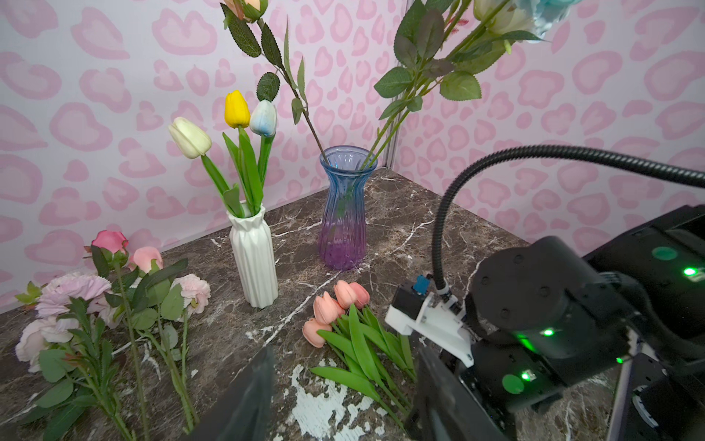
### my fingertips and the white vase at <254, 263>, less than 6 inches apart?
no

### How far left/right must the TCP travel to sit in line with the ruffled pink flowers at <72, 291>?
14.2 inches left

### Forward distance along the gripper's axis, fingertips to the purple vase at <344, 214>?
13.8 inches

### How far are the gripper fingertips from the salmon-pink tulips at <324, 309>?
12.6 inches

### Advance the TCP 3.8 inches along its approach direction: would it remain short of the ruffled pink flowers at <72, 291>?
yes

